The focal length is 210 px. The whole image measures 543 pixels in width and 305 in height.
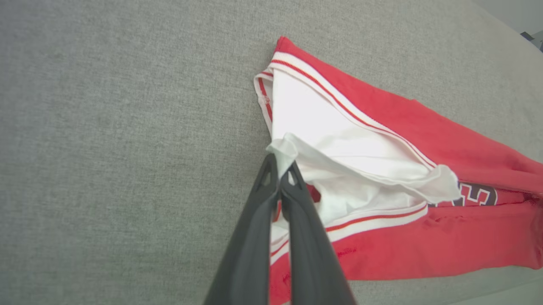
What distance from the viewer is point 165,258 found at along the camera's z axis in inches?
5.18

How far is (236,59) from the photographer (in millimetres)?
162

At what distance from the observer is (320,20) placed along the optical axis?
0.20 meters

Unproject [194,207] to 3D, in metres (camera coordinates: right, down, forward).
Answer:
(-0.051, 0.042, 0.139)

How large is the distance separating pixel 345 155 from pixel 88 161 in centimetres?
17.7

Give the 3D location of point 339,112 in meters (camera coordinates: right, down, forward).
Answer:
(0.057, -0.027, 0.172)

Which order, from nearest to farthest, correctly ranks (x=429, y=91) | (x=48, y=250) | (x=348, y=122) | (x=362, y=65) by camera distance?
(x=48, y=250)
(x=348, y=122)
(x=362, y=65)
(x=429, y=91)

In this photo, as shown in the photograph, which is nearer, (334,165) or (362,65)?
(334,165)

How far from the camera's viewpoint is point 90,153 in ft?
0.41

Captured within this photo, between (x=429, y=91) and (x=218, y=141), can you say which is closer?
(x=218, y=141)

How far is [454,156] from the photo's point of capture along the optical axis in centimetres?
21.1

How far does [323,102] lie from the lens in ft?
0.55

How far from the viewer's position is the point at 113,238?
0.12 meters

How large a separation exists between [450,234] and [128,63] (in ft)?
1.05

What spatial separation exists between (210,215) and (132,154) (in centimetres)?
6.5

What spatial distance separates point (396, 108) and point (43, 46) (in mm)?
283

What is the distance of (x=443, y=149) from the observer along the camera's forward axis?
0.21 metres

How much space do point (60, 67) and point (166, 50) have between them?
67 mm

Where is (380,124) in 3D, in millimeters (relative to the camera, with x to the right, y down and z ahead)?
(99, -19, 185)

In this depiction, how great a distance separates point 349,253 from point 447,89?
0.730ft

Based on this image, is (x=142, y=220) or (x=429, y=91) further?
(x=429, y=91)

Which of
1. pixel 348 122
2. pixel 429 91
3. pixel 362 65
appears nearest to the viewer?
pixel 348 122

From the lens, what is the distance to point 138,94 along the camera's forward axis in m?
0.14
